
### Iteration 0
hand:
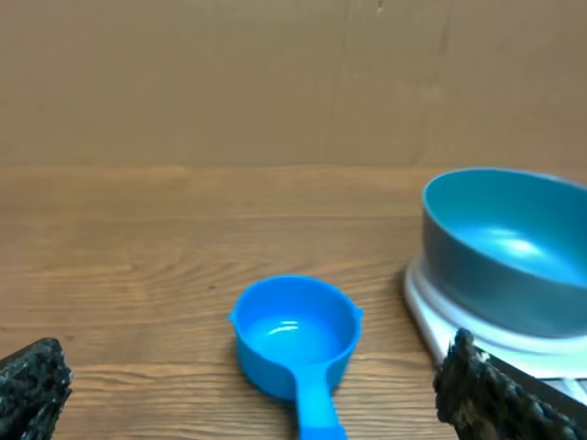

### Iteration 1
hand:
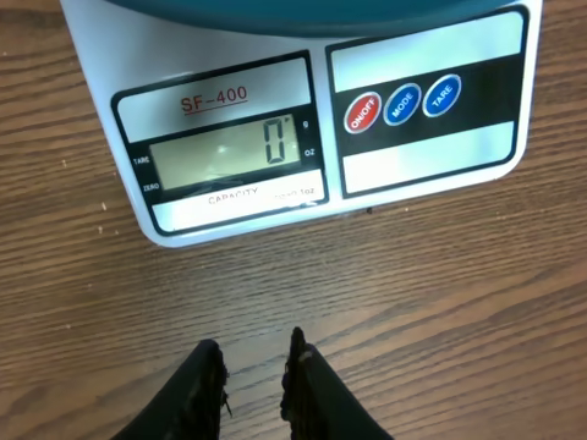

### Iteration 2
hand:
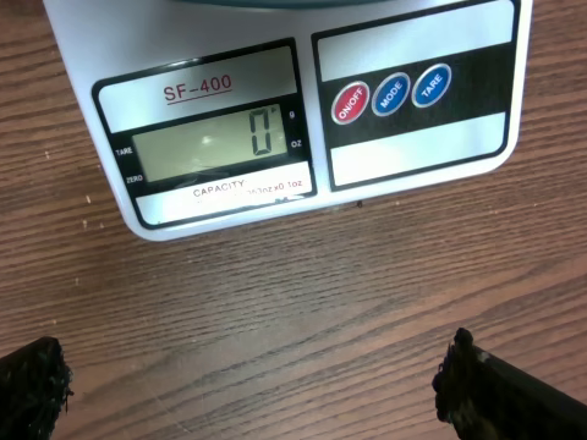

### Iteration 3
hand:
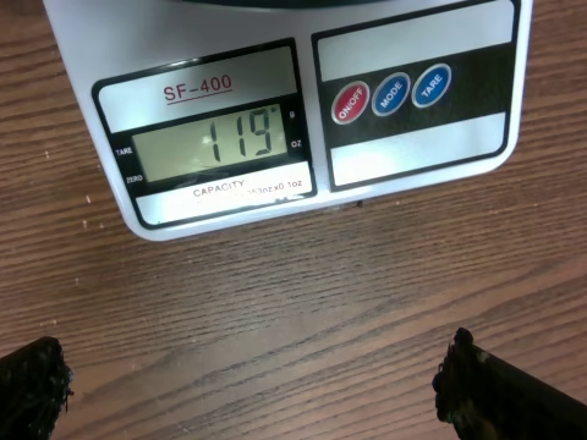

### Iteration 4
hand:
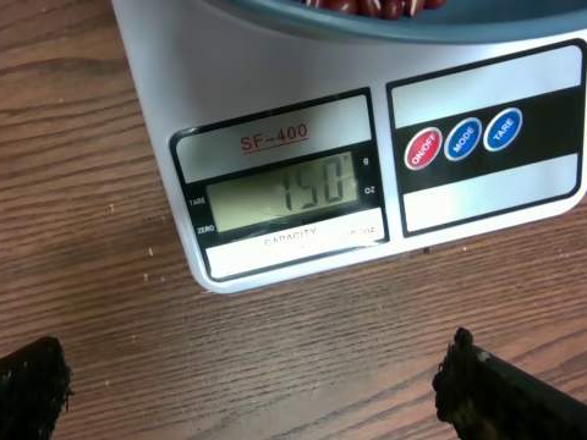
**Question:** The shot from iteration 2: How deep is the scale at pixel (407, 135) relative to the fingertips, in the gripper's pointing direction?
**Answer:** 7.3 cm

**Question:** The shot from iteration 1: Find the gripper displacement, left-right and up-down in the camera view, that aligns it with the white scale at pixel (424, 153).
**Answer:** Right by 6.2 cm, up by 2.9 cm

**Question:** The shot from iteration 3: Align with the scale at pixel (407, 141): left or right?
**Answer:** Right

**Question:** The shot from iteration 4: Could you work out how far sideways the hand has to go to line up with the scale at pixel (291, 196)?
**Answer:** Right by 1.1 cm

